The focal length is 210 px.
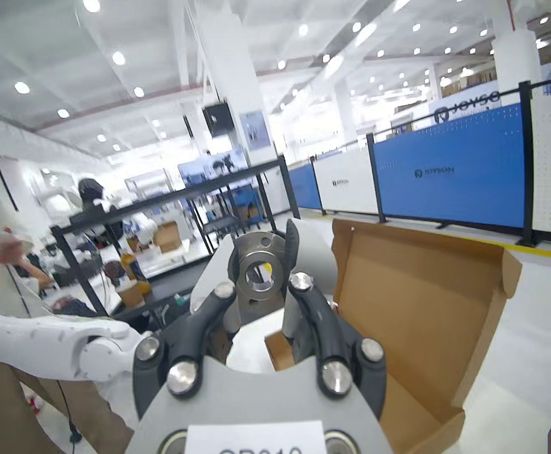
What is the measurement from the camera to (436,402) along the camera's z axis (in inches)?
11.05

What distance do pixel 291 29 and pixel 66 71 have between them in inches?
143.84

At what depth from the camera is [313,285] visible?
85 millimetres

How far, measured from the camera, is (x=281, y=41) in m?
3.632

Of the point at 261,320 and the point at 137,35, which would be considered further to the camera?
the point at 137,35

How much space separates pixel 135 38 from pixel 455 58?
24.223 feet

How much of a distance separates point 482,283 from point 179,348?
0.345 meters

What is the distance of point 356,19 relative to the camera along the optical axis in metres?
3.534

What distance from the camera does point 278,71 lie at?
4.472 meters

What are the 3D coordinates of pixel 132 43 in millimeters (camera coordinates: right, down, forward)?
(-2019, -2626, 2686)

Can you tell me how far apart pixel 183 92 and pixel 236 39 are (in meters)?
2.125

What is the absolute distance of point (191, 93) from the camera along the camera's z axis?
13.214ft

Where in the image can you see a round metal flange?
(261, 268)

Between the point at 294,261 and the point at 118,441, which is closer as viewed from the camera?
the point at 294,261

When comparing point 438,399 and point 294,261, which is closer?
point 294,261

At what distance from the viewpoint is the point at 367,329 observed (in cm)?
43.3

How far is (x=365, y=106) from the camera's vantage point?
520.8 centimetres

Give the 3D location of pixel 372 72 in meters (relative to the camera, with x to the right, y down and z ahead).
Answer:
(2.480, -3.850, 4.927)
